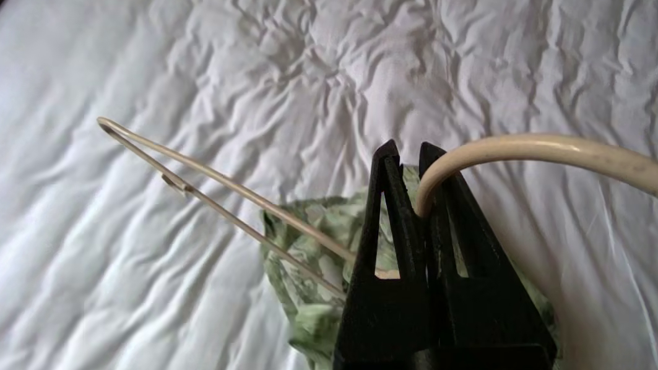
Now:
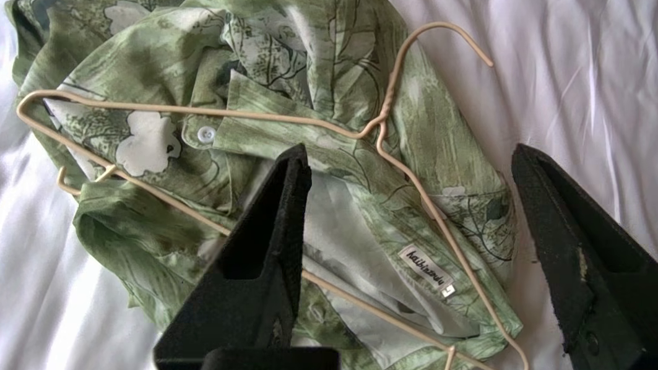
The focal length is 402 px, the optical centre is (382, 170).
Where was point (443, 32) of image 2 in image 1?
[494, 199]
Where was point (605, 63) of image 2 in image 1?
[616, 207]
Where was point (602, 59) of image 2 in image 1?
[614, 205]
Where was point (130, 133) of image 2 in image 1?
[321, 274]
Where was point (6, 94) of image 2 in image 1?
[256, 255]
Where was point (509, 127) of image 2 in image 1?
[548, 258]
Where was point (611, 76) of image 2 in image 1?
[624, 216]
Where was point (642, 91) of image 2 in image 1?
[652, 224]
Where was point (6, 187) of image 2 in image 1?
[253, 307]
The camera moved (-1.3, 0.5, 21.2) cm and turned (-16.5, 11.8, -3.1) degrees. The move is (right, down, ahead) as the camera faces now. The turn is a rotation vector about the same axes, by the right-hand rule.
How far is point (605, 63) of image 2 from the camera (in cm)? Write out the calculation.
Match in image 1: (616, 207)
Lens distortion: small
With the camera's turn undone = (616, 207) rotated by (16.5, -11.8, 3.1) degrees = (518, 101)
Disparity in x = 518 - 605 = -87 px
Pixels from centre = 518 - 382 = 136 px
Depth = (focal length × move right - pixels from centre × move ahead) / disparity = (402 × (-1.3) - 136 × 21.2) / (-87) = (-522.6 - 2883.2) / (-87) = -3405.8 / (-87) = 39.1 cm
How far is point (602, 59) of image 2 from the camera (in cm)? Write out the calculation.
Match in image 1: (614, 205)
Lens distortion: small
With the camera's turn undone = (614, 205) rotated by (16.5, -11.8, 3.1) degrees = (517, 99)
Disparity in x = 517 - 602 = -85 px
Pixels from centre = 517 - 382 = 135 px
Depth = (focal length × move right - pixels from centre × move ahead) / disparity = (402 × (-1.3) - 135 × 21.2) / (-85) = (-522.6 - 2862) / (-85) = -3384.6 / (-85) = 39.8 cm
